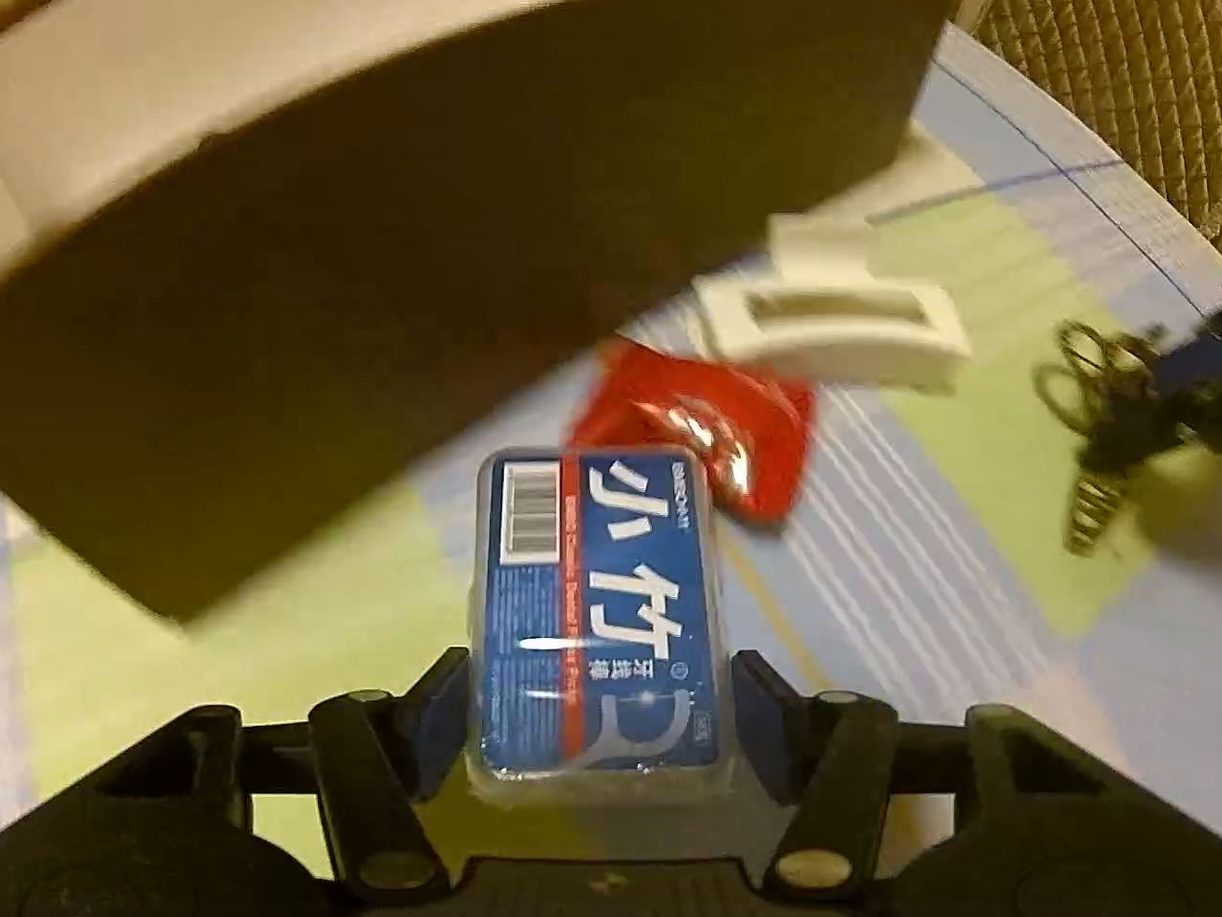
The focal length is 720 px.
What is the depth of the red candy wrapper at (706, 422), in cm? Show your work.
Actual span ≈ 6.1 cm
Opposite edges: (601, 380), (804, 462)
Span in the image = √((804 − 601)² + (462 − 380)²) = 219 px
Depth = focal length × actual span / span in the image = 720 × 6.1 / 219 = 20.1 cm
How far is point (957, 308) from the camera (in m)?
0.248
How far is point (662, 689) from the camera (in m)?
0.131
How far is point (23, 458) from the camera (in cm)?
9.9
